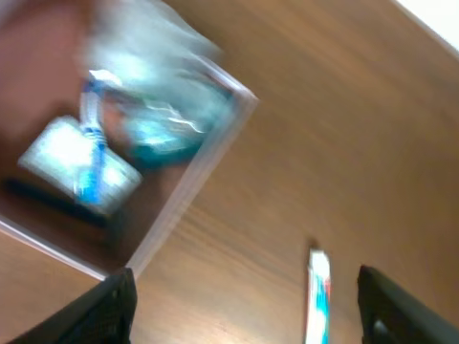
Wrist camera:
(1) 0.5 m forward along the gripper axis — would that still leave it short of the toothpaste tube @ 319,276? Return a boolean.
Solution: false
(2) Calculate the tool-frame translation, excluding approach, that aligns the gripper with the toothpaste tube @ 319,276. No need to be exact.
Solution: 4 in to the right, 7 in down
